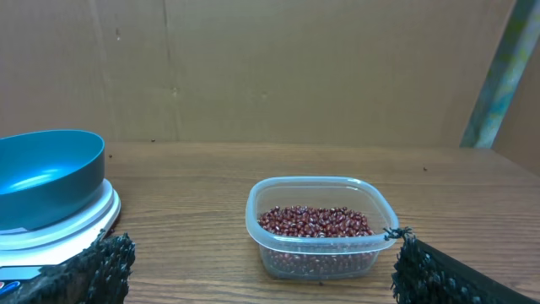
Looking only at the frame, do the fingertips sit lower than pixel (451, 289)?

No.

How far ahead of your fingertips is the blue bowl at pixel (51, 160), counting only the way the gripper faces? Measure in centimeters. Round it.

28 cm forward.

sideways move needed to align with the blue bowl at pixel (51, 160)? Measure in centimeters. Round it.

Estimate: 32 cm left.

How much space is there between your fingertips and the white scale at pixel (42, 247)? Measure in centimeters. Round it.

The gap is 33 cm.

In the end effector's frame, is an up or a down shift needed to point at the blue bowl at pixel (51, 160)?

Go down.

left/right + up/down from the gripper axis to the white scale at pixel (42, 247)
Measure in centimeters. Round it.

Shift 25 cm left and 15 cm down.

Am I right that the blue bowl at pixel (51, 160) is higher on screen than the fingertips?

Yes.

